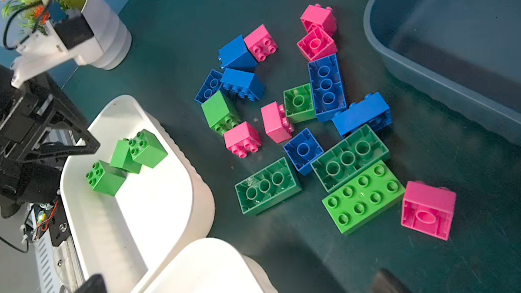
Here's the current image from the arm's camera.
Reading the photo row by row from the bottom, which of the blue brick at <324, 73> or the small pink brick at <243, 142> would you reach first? the small pink brick
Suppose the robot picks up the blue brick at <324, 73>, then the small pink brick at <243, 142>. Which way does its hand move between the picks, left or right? left
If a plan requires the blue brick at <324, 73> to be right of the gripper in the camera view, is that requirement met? yes
